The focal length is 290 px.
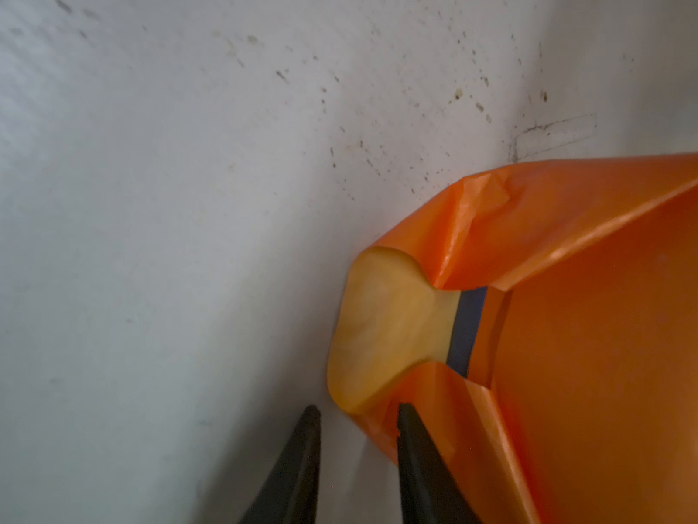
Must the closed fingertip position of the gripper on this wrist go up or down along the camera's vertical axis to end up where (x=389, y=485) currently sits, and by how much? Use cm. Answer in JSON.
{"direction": "down", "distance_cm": 3.9}

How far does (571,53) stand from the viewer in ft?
0.483

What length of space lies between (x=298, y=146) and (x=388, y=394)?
81 mm

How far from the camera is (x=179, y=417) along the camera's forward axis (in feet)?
0.263

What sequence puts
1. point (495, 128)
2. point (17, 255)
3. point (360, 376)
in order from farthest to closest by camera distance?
1. point (495, 128)
2. point (360, 376)
3. point (17, 255)

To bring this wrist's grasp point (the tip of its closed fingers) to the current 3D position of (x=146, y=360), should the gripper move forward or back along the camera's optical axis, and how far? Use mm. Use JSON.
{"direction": "back", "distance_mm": 21}

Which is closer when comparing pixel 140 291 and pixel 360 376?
pixel 140 291

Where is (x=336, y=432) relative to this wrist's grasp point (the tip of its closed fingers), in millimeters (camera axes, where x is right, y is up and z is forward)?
(-6, -9, 11)

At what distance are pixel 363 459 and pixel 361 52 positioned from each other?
13.5cm

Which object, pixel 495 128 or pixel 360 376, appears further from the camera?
pixel 495 128

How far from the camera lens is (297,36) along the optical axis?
0.265ft

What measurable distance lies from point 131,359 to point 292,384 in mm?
44

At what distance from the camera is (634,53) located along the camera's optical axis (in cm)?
18.3

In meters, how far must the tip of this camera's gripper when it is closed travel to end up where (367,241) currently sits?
0.056

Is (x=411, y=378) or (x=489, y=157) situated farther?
(x=489, y=157)

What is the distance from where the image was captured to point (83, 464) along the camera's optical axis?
7.1cm

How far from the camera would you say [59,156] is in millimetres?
62

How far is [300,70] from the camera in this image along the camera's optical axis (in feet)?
0.271

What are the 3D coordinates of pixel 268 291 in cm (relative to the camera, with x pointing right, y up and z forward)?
(-2.3, -0.8, 8.7)

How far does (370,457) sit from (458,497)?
0.192ft

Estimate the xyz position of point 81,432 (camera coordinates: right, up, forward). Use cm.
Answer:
(-6.2, -3.7, 7.0)

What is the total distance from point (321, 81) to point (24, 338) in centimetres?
9.1

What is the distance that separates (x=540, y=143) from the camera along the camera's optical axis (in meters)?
0.144

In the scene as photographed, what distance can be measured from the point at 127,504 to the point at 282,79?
0.111m

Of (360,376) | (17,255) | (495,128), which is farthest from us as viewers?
(495,128)

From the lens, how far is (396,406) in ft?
0.326

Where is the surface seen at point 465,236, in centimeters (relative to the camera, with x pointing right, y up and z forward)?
(4.3, 0.9, 10.7)
